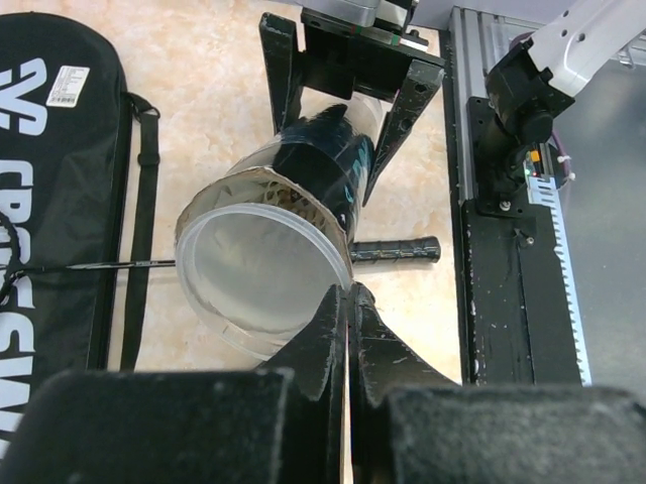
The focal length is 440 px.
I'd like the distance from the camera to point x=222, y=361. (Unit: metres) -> It's 0.424 metres away.
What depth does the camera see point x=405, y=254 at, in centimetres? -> I'd say 47.5 centimetres.
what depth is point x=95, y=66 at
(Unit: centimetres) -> Its depth is about 54.9 centimetres.
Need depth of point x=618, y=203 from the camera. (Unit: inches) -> 22.2 inches or so.
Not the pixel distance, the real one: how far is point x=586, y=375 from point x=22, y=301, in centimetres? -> 57.0 centimetres
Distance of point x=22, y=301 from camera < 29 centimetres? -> nope
